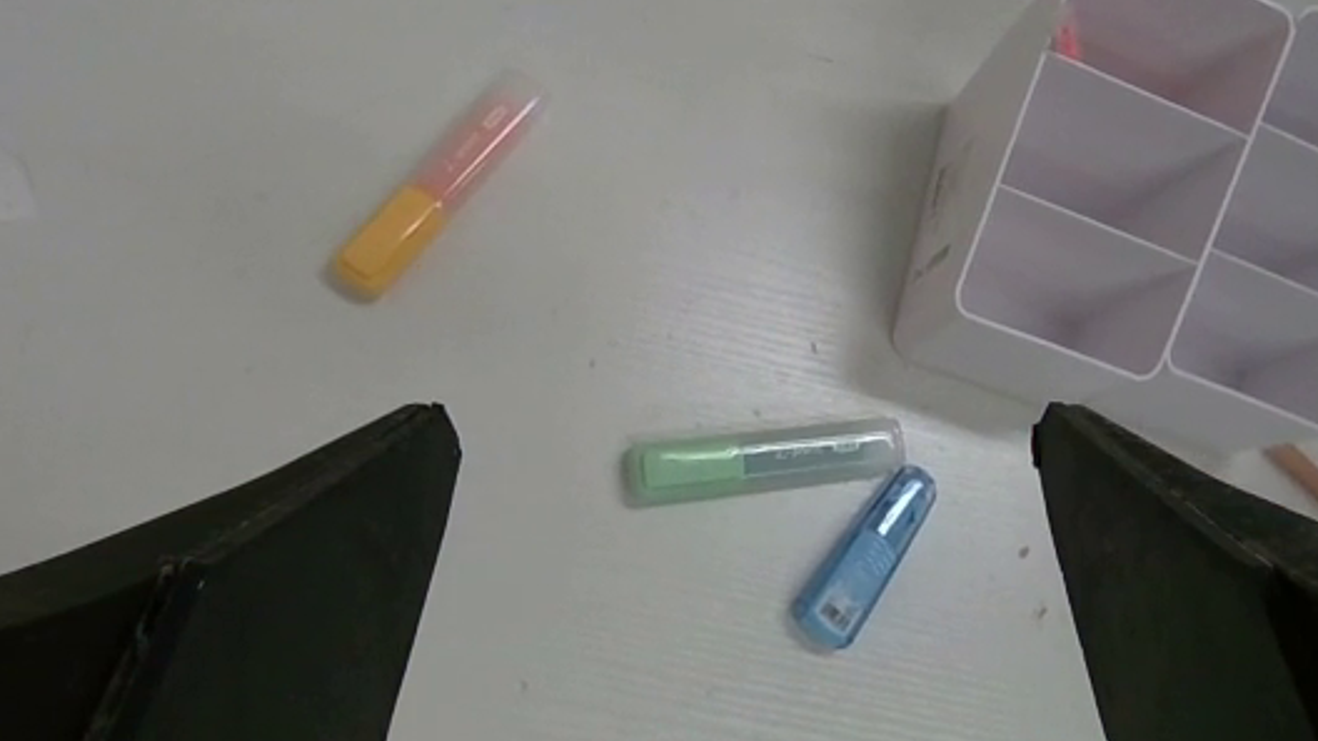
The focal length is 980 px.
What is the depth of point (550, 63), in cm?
43.9
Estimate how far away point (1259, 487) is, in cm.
47.8
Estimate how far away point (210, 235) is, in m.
0.380
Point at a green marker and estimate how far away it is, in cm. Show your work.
Pixel: (834, 452)
Endpoints: (628, 476), (901, 445)
Size in pixels = √((901 - 628)² + (476 - 445)²) = 275 px
Real size ≈ 11.7 cm
Depth = focal length × real size / size in pixels = 980 × 11.7 / 275 = 41.7 cm
